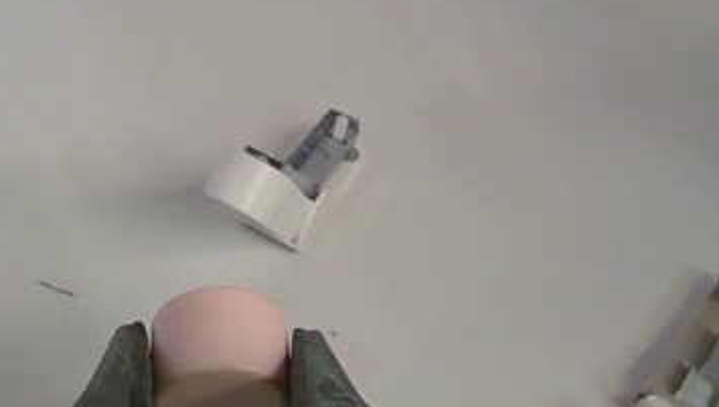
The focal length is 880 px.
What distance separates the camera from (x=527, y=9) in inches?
17.76

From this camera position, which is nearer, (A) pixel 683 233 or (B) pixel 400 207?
(B) pixel 400 207

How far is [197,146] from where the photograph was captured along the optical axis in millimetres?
335

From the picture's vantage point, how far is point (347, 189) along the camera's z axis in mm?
336

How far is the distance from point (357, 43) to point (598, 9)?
0.138 meters

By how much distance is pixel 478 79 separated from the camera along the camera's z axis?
40.3 centimetres

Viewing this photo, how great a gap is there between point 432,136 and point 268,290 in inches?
4.37

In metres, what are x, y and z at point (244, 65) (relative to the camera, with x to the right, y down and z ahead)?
(-0.050, -0.059, 0.374)

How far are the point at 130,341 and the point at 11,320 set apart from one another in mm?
152

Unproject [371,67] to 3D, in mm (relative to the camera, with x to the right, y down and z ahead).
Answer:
(4, -59, 393)

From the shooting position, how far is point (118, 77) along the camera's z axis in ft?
1.151

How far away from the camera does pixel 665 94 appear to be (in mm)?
427

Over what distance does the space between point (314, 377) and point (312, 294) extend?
0.183m

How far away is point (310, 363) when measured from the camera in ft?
0.408

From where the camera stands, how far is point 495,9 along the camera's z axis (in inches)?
17.53

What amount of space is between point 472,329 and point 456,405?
0.032 metres

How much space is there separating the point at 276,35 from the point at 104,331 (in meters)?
0.174

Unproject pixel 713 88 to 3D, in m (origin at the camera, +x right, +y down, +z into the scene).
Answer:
(0.164, -0.053, 0.439)

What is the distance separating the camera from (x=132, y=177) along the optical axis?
1.041 ft

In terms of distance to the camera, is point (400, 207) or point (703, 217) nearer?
point (400, 207)

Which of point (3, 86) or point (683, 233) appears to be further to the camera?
point (683, 233)
